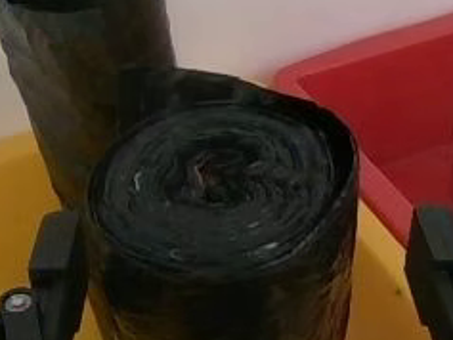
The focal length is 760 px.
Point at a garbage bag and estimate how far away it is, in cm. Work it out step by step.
Position in the image: (224, 193)
Endpoints: (88, 238), (352, 238)
Size in pixels = 352 - 88 = 264 px
True size ~ 5.1 cm
Depth = focal length * true size / size in pixels = 760 * 5.1 / 264 = 14.7 cm
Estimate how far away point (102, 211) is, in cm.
14.8
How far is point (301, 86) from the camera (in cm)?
32.7
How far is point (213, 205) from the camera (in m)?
0.144
